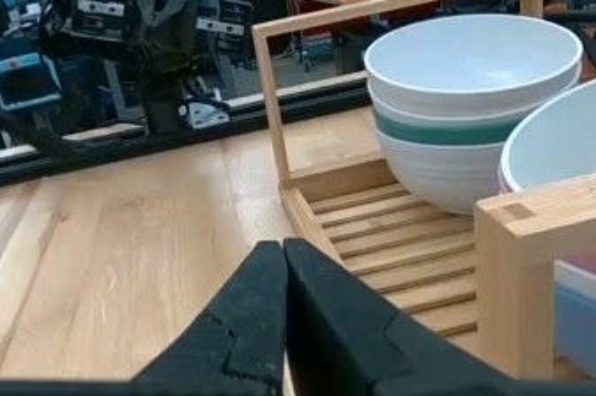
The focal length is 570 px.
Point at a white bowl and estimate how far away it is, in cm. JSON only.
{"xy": [457, 66], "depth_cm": 46.2}
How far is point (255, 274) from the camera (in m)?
0.086
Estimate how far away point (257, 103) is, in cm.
80.5
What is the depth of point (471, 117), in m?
0.378
